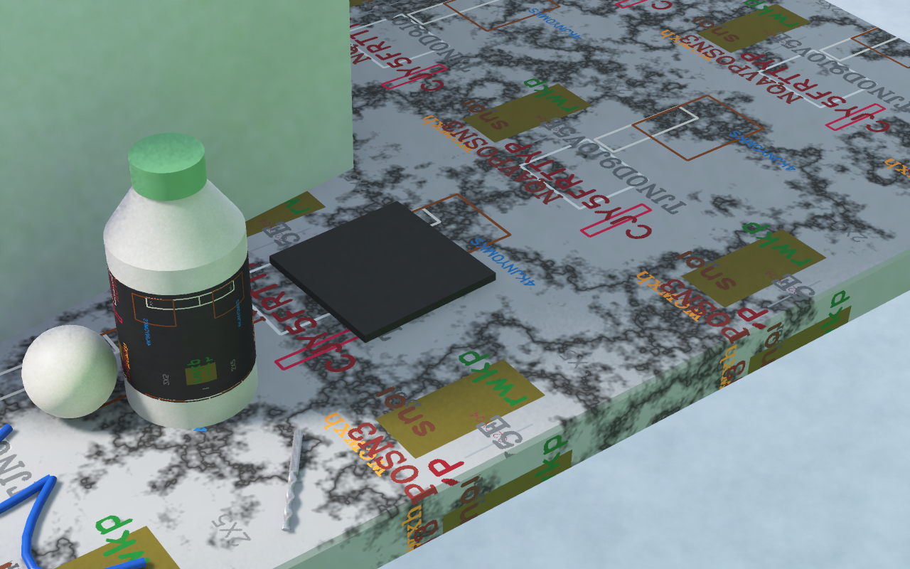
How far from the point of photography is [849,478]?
1.92 metres

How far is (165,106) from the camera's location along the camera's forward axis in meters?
0.72

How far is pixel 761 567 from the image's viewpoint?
1795 millimetres

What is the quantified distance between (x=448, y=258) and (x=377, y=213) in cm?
5.2

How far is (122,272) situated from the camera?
24.58 inches

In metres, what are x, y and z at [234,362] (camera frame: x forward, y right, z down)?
(0.658, -0.093, 0.033)

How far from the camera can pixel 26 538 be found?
0.61 metres

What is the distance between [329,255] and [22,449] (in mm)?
181

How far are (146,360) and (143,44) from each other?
0.15 m

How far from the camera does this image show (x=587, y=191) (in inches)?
32.21

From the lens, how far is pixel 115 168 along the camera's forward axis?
713 millimetres

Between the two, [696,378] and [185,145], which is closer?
[185,145]

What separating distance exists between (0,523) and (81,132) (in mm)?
178

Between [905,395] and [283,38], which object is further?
[905,395]

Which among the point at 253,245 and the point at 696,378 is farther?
the point at 253,245

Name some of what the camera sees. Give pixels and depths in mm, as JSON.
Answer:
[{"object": "tile", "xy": [382, 270], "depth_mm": 752}, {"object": "bottle", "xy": [180, 289], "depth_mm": 622}]

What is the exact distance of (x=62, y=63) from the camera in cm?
66.5

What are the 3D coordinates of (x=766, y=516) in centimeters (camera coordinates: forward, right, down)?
(186.2, 37.3, 27.7)
